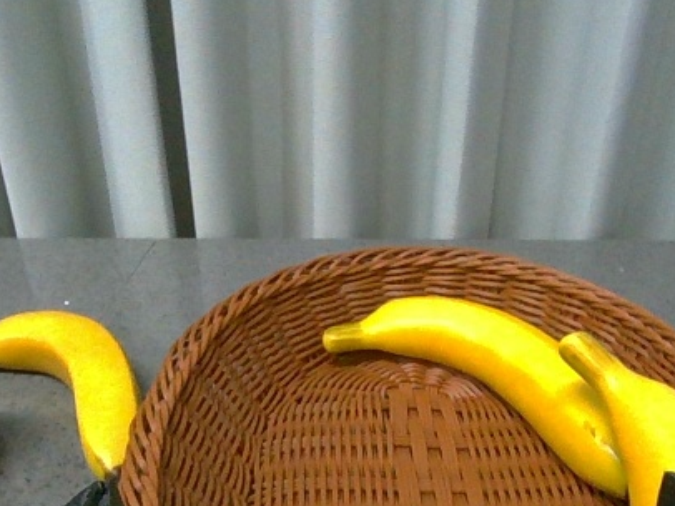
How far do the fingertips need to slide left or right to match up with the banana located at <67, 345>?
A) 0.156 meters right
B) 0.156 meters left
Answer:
B) 0.156 meters left
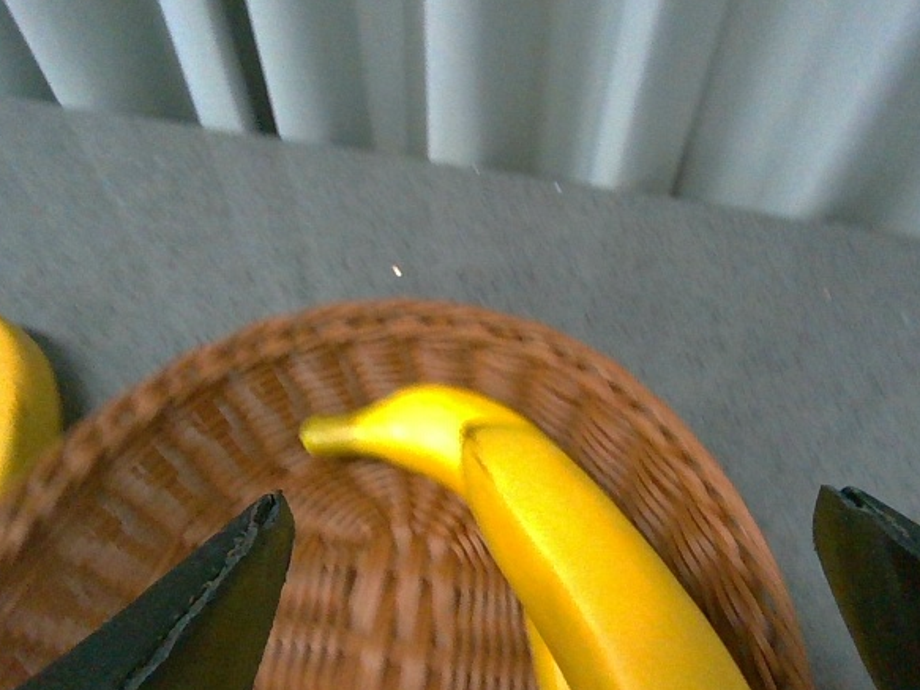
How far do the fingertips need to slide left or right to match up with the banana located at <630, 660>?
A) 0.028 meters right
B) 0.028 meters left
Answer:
A) 0.028 meters right
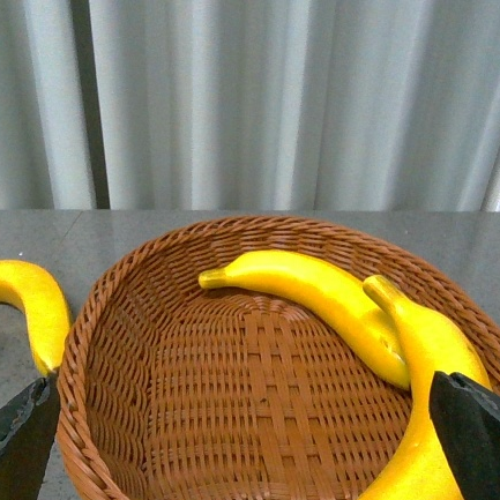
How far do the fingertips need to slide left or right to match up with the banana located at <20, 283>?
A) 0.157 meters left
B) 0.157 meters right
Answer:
A) 0.157 meters left
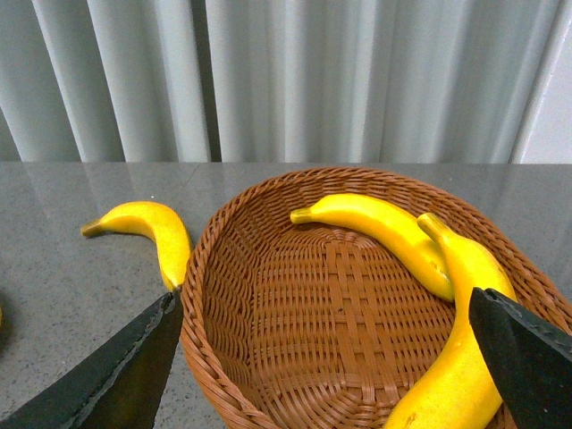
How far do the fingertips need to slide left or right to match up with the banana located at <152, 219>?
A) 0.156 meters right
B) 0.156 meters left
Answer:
B) 0.156 meters left
